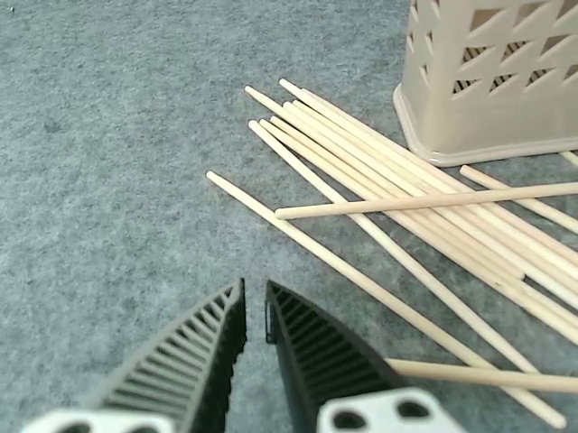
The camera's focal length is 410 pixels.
<question>So is the surface at [438, 250] further from the camera than 300 mm, would you say?</question>
<answer>No</answer>
<question>Please report the distance between the lens and the surface at [375, 134]. (in mm) A rough figure will do.</question>
<answer>222 mm</answer>
<question>Camera distance of the surface at [130, 400] (mm)? A rough figure will do.</question>
<answer>81 mm</answer>
<question>I want to know how far the surface at [15, 170] is from the camera. (in mm) A rough figure will do.</question>
<answer>239 mm</answer>
<question>I'd like the distance from the camera to the surface at [251, 376]. (in mm) A rough figure will do.</question>
<answer>166 mm</answer>
<question>Need the camera-distance difference: the surface at [175, 233] minus the surface at [508, 347]. (in mm) A rough figure will do.</question>
<answer>49 mm</answer>
<question>Please compute the straight-line distance between the surface at [175, 233] and the surface at [508, 347]. (in mm) A rough figure will do.</question>
<answer>156 mm</answer>
<question>Estimate the distance that separates the surface at [375, 134] and the surface at [130, 400]. (in mm) A rough figure will do.</question>
<answer>181 mm</answer>
